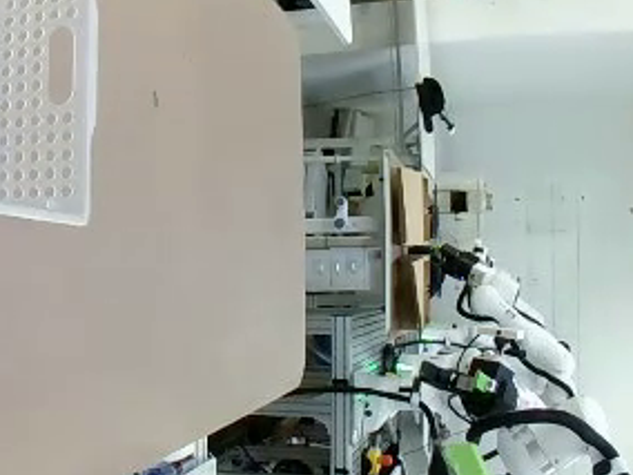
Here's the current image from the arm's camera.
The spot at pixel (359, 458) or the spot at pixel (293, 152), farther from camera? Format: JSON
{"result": "spot at pixel (359, 458)"}

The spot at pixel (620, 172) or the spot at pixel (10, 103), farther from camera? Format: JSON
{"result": "spot at pixel (620, 172)"}

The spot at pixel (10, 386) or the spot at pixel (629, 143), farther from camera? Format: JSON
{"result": "spot at pixel (629, 143)"}

